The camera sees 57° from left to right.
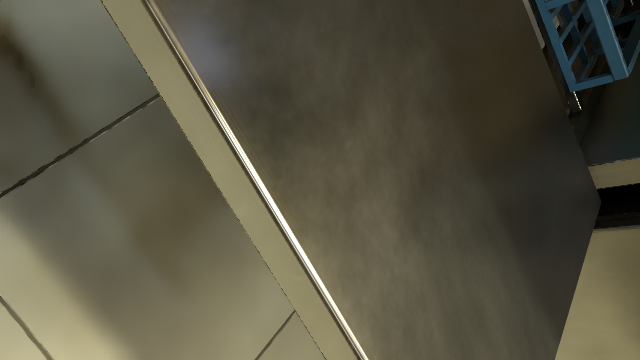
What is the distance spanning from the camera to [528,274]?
425mm

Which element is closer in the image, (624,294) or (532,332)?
(532,332)

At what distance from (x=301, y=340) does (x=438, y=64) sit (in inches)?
20.32

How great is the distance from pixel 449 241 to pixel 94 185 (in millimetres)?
412

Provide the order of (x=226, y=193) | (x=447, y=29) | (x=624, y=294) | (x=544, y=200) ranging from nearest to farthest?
1. (x=226, y=193)
2. (x=447, y=29)
3. (x=544, y=200)
4. (x=624, y=294)

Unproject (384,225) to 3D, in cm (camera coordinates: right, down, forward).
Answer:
(3.3, 2.3, 30.6)

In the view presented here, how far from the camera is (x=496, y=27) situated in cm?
45.9

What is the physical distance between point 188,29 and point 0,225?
41.1cm

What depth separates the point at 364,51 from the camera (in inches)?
12.60

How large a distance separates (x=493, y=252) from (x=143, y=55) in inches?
10.22

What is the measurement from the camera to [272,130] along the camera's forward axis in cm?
25.8

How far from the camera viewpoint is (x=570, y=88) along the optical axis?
2.131ft

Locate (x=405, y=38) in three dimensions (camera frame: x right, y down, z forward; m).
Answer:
(0.051, -0.085, 0.354)

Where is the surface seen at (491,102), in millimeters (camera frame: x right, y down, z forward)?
(124, -56, 429)

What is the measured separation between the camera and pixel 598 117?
68.1cm

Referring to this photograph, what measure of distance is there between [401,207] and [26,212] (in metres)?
0.407

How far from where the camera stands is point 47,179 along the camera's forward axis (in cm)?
58.5

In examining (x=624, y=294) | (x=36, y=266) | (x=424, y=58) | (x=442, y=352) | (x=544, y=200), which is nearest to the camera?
(x=442, y=352)

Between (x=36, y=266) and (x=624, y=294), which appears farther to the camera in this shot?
(x=624, y=294)

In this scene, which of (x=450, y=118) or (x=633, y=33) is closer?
(x=450, y=118)

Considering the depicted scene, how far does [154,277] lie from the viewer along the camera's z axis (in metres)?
0.653

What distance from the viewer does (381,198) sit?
1.012ft

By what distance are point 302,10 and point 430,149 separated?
11.9cm
